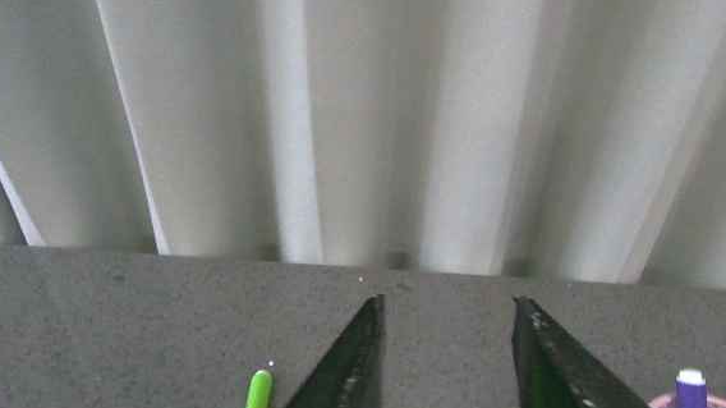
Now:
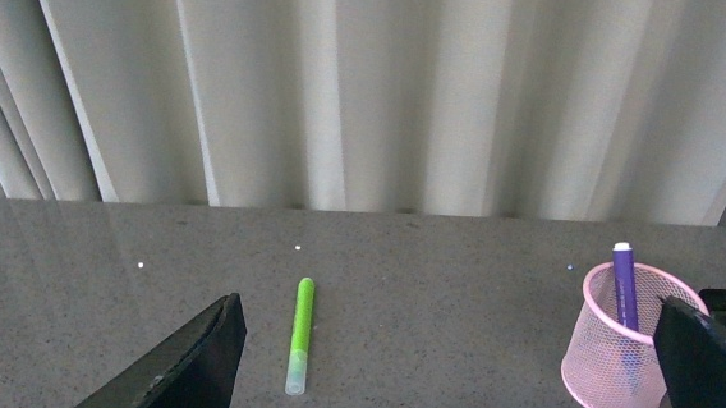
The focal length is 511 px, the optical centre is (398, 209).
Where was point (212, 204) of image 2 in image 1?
[161, 251]
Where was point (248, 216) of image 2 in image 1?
[202, 270]
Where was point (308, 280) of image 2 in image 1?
[264, 374]
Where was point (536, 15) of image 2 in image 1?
[568, 33]
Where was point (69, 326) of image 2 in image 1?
out of view
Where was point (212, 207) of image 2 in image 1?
[160, 256]
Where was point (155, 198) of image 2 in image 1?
[94, 240]
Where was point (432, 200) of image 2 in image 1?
[430, 253]
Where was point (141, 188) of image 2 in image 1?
[74, 229]
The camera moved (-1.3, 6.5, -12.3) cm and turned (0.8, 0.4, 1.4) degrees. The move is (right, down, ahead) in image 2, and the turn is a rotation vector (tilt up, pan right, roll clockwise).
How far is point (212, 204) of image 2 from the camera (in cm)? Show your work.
In image 1: (161, 251)
Lens distortion: small
With the camera's turn undone = (161, 251) rotated by (-0.8, -0.4, -1.4) degrees = (158, 264)
Disparity in y = 264 - 204 = 60 px
Pixels from centre = 264 - 209 = 55 px
Depth = (focal length * move down - pixels from centre * move ahead) / disparity = (511 * 6.5 - 55 * (-12.3)) / 60 = (3321.5 - (-676.5)) / 60 = 3998 / 60 = 66.6 cm
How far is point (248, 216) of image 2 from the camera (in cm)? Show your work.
In image 1: (202, 270)
Lens distortion: small
With the camera's turn undone = (202, 270) rotated by (-0.8, -0.4, -1.4) degrees = (199, 282)
Disparity in y = 282 - 216 = 66 px
Pixels from centre = 282 - 209 = 73 px
Depth = (focal length * move down - pixels from centre * move ahead) / disparity = (511 * 6.5 - 73 * (-12.3)) / 66 = (3321.5 - (-897.9)) / 66 = 4219.4 / 66 = 63.9 cm
